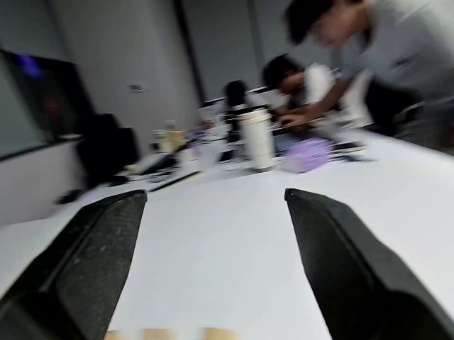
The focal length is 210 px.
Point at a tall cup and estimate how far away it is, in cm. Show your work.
Position in the image: (254, 122)
Edges: (254, 110), (259, 171)
Apparent size = sqrt((259 - 254)**2 + (171 - 110)**2) = 61 px
True size ~ 18.3 cm
Distance from the camera = focal length * true size / apparent size = 210 * 18.3 / 61 = 63.0 cm
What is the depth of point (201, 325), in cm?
25.0
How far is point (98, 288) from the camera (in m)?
0.063
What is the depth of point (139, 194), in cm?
9.4
